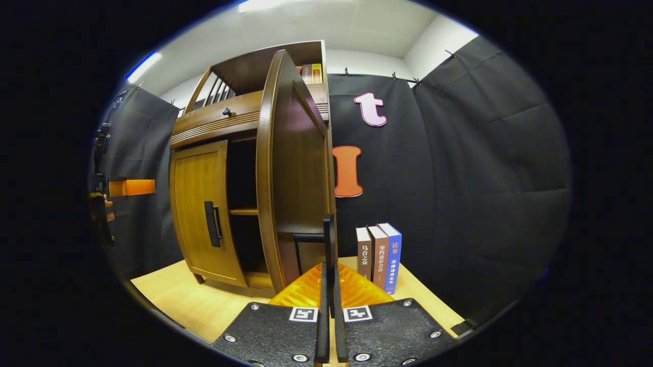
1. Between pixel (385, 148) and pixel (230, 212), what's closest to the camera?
pixel (230, 212)
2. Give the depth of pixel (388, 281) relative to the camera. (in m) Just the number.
0.444
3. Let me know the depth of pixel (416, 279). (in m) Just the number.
0.512
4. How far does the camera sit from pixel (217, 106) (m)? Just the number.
0.384
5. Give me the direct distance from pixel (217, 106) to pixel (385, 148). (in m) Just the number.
0.917
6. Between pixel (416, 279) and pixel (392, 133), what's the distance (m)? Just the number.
0.940
